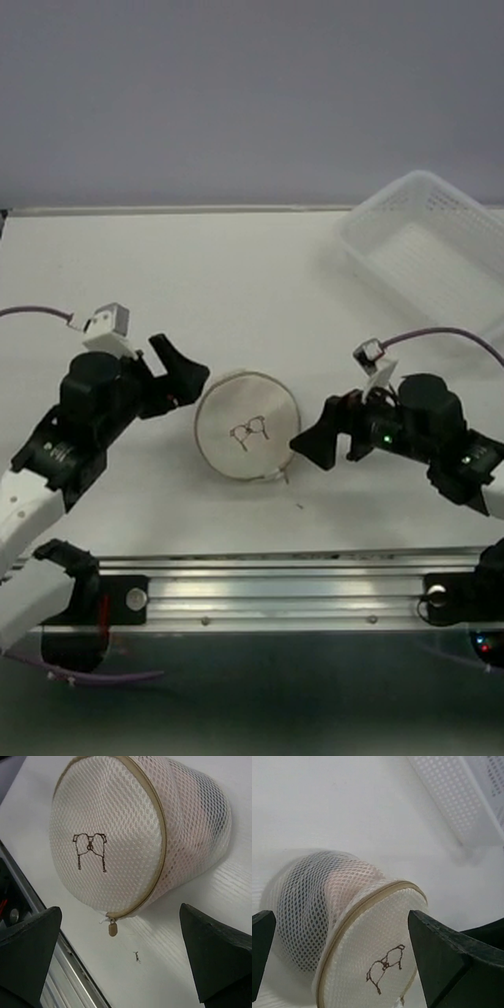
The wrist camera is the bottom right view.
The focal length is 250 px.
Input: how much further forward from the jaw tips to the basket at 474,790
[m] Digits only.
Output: 0.327
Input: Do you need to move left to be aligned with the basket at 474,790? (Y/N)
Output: N.
